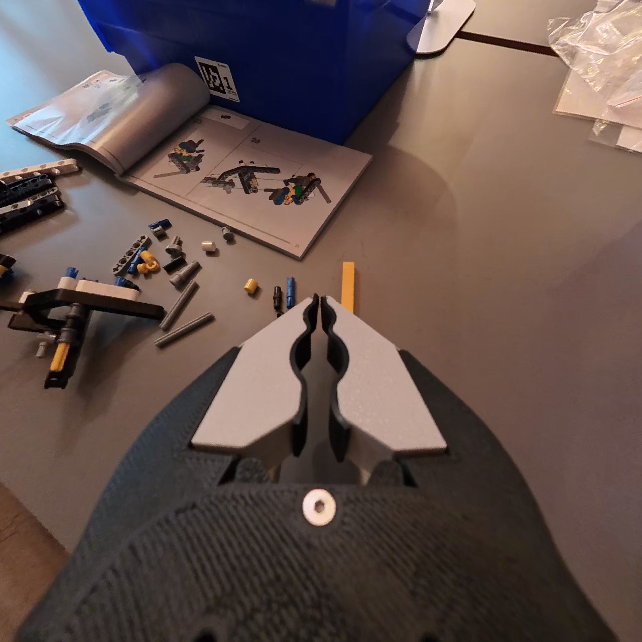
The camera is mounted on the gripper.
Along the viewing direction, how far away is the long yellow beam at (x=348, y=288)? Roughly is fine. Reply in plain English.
The distance from the camera to the long yellow beam at (x=348, y=288) is 0.18 m.

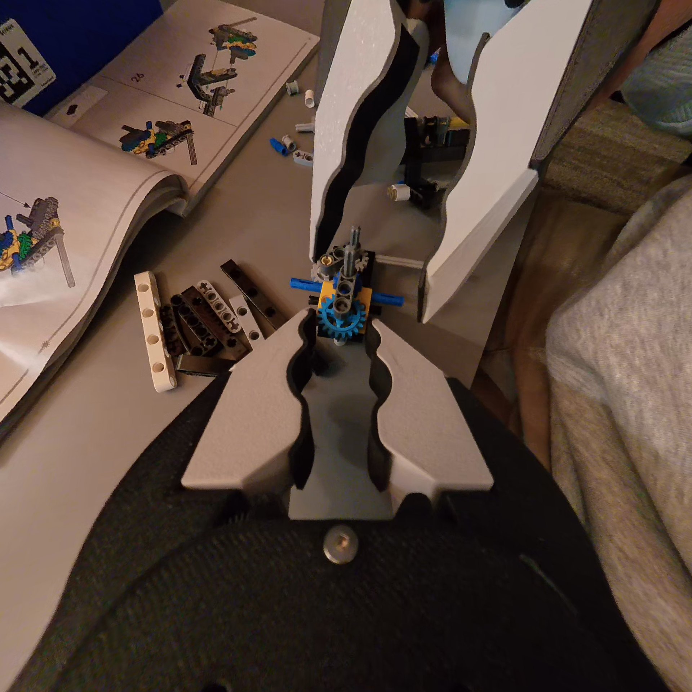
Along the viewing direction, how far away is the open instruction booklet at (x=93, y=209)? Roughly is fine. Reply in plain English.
The distance from the camera to the open instruction booklet at (x=93, y=209) is 0.15 m.

